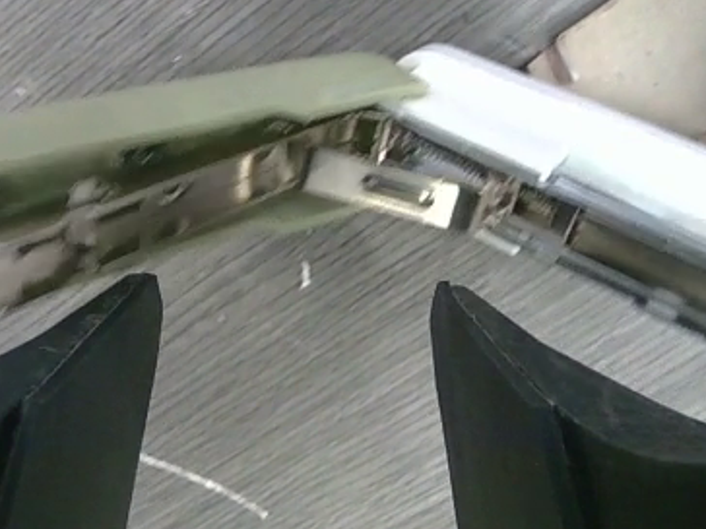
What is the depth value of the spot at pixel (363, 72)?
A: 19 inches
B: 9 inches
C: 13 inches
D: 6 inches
D
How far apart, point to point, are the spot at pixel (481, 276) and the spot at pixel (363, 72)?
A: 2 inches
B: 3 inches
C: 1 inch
B
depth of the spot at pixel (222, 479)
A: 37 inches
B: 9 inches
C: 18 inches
B
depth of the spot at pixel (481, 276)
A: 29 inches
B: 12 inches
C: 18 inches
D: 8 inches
D
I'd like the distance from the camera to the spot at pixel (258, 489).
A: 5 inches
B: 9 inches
B
